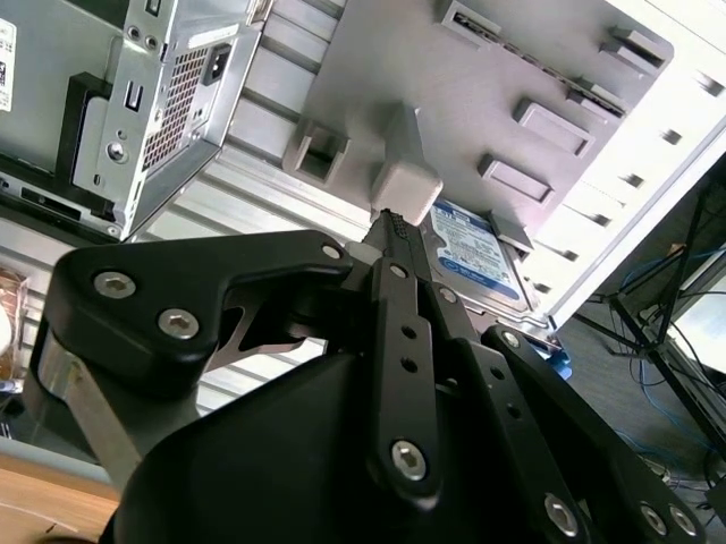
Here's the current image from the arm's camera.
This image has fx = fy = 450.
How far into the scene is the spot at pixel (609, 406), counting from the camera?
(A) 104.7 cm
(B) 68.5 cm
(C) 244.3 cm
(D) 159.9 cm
D
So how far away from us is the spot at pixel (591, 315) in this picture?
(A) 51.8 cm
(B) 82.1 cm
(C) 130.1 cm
C
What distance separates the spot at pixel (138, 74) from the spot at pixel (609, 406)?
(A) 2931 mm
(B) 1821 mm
B
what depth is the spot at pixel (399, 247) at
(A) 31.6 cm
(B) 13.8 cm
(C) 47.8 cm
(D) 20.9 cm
B
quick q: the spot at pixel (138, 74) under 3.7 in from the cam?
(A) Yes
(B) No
B
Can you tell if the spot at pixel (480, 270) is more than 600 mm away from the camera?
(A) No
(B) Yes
A
